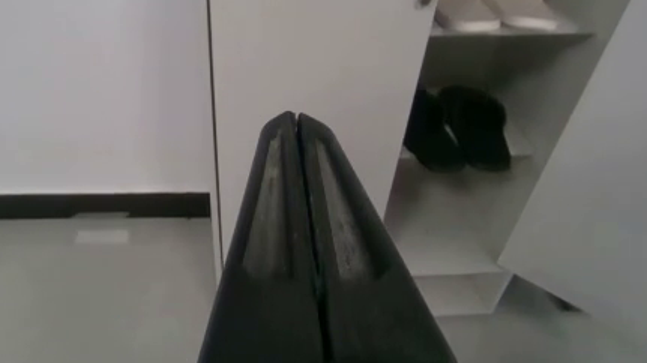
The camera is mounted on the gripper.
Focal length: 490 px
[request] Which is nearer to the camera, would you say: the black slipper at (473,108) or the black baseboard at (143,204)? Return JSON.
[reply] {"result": "black slipper"}
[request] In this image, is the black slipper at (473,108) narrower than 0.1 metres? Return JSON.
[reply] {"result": true}
